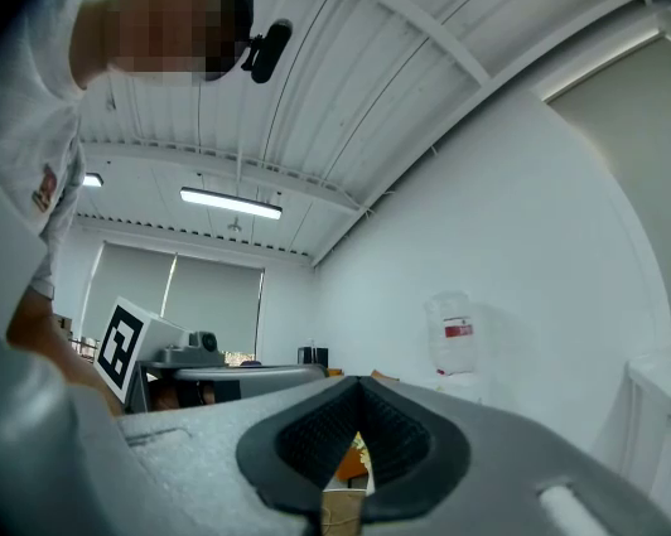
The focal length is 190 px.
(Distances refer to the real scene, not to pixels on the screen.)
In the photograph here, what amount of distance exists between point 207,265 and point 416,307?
370.2cm

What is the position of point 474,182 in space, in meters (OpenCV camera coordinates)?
(1.024, -0.670, 1.146)

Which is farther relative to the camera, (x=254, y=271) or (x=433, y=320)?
(x=254, y=271)

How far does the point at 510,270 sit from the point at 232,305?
3.914 metres

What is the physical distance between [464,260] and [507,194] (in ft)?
1.755

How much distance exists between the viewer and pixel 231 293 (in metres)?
3.407

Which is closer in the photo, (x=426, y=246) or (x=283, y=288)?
(x=426, y=246)

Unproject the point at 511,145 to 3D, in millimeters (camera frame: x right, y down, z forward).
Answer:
(1182, -891, 871)

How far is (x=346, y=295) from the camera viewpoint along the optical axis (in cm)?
271.5

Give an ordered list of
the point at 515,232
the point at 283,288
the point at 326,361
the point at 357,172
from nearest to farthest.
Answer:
the point at 515,232 → the point at 357,172 → the point at 326,361 → the point at 283,288

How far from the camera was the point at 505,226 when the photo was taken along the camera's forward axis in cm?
90.3

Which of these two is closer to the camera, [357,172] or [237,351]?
[357,172]

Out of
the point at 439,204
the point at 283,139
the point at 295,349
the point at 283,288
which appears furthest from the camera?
the point at 283,288

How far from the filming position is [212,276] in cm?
336.3

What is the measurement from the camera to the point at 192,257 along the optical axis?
328.9 centimetres

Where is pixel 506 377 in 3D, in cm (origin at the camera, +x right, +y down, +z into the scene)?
(93.7, 60.7, 70.4)

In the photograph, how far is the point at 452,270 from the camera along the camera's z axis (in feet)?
4.054

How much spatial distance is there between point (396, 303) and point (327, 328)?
67.61 inches

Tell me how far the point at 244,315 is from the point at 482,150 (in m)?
4.041

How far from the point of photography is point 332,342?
112.92 inches

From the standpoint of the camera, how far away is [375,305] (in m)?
2.041

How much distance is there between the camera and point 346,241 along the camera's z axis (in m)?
3.057

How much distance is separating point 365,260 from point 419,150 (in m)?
1.406
